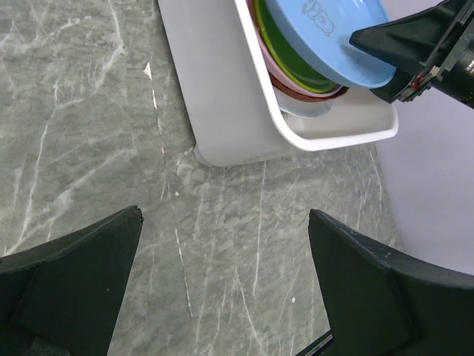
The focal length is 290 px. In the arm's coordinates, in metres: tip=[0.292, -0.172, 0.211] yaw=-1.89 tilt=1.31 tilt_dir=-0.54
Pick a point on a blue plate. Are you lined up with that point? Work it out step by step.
Blue plate: pixel (318, 27)
Spot straight below the gripper: (109, 248)
Offset right in the image ≈ 0.120 m
Offset up in the image ≈ 0.218 m
Image right, in the arm's axes = (cos(yaw), sin(yaw)) = (cos(-1.89), sin(-1.89)) = (-0.314, -0.949)
Image up, in the arm's axes = (-sin(yaw), cos(yaw)) = (0.949, -0.314)
Move = offset right × image right + offset up × image up = 0.120 × (-0.314, -0.949) + 0.218 × (0.949, -0.314) = (0.169, -0.182) m
New position = tip + move = (0.292, -0.172) + (0.169, -0.182) = (0.461, -0.354) m
Length of the move = √(0.169² + (-0.182)²) = 0.248 m
Lined up (within 0.02 m)? 0.248 ≥ 0.02, so no
